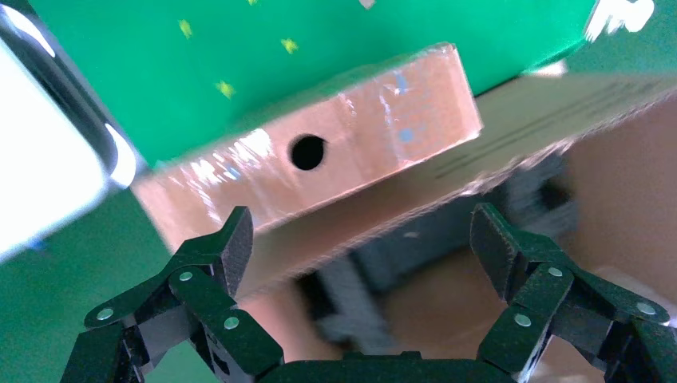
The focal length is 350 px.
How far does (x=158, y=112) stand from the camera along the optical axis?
0.397 metres

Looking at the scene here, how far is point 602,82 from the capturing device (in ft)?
0.961

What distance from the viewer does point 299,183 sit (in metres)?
0.188

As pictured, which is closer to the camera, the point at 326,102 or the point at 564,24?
the point at 326,102

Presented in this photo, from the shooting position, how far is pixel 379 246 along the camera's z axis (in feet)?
1.603

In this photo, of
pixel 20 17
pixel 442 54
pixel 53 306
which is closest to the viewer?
pixel 442 54

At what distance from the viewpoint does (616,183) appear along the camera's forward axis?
395 millimetres

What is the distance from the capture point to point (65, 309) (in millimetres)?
497

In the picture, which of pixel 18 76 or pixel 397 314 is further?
pixel 397 314

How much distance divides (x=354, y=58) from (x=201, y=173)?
265 millimetres

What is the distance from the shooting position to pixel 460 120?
0.185 m

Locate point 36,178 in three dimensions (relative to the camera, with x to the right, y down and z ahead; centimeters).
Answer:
(-37.0, -2.1, 41.9)

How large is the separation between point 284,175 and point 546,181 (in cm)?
38.8

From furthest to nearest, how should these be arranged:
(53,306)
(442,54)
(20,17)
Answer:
1. (53,306)
2. (20,17)
3. (442,54)

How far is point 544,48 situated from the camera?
1.282 feet

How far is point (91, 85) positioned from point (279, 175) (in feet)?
1.093

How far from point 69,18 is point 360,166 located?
0.377 meters

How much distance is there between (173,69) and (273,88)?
0.110m

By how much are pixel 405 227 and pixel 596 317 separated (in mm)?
392

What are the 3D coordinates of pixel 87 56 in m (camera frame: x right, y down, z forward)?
(-0.273, -0.150, 0.371)

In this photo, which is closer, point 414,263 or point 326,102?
point 326,102

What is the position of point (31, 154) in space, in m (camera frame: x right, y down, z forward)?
(-0.365, -0.048, 0.407)

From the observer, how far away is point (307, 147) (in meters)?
0.187
